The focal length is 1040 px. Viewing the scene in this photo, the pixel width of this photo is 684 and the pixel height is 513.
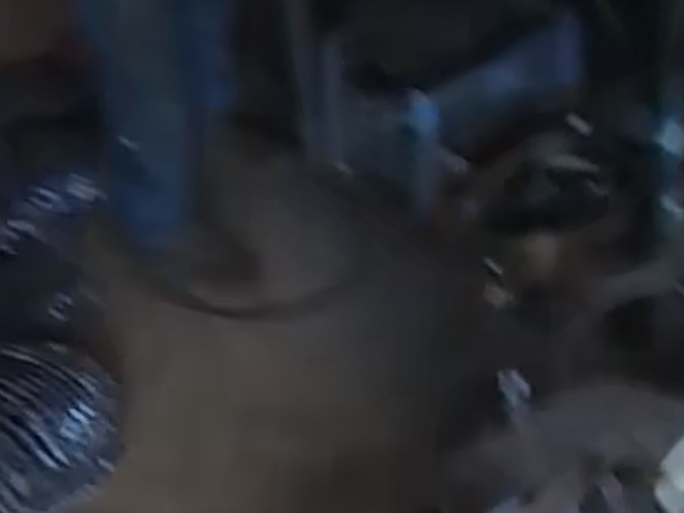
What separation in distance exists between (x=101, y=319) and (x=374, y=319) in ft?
1.49

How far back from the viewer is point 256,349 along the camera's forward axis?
5.437 feet

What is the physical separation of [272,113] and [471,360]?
69.8 centimetres

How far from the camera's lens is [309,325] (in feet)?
5.75

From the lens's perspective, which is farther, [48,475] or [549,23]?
[549,23]

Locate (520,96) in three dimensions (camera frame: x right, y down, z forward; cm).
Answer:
(33.6, -30.1, 195.5)

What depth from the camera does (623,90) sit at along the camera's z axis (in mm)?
1849

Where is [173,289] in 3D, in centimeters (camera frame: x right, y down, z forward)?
(-28.6, 5.7, 178.1)

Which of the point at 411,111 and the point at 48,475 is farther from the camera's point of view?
the point at 411,111

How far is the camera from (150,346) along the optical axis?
5.508ft

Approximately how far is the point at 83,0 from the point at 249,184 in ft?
1.50

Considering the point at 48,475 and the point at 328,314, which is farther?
the point at 328,314

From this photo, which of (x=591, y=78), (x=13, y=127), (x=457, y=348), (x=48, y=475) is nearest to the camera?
(x=48, y=475)

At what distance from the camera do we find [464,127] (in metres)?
2.05

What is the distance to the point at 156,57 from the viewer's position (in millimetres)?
1914

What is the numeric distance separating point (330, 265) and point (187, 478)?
531 mm

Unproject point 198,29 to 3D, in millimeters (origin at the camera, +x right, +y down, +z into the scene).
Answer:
(-258, -410, 1882)

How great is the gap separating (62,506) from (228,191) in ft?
2.59

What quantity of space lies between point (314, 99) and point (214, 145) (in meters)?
0.21

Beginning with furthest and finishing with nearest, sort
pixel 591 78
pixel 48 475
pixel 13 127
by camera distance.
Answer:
pixel 13 127 > pixel 591 78 > pixel 48 475

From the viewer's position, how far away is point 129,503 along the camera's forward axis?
1451mm

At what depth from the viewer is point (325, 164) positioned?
79.45 inches

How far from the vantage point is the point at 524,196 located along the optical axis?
171.0 cm
